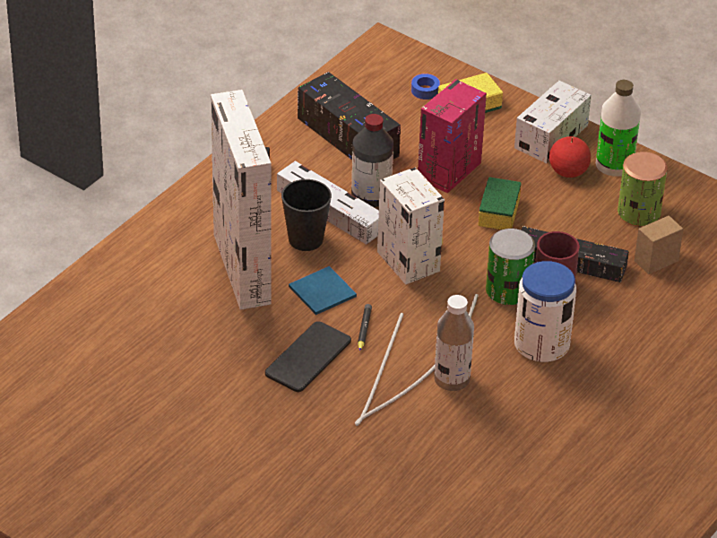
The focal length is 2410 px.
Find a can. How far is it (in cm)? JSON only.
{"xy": [642, 188], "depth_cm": 404.1}
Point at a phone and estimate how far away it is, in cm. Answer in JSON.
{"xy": [307, 356], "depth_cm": 383.8}
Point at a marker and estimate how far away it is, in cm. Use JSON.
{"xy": [364, 325], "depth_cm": 388.7}
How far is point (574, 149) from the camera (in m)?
4.15
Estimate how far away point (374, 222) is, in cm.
403.6
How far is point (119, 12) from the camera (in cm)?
609.8
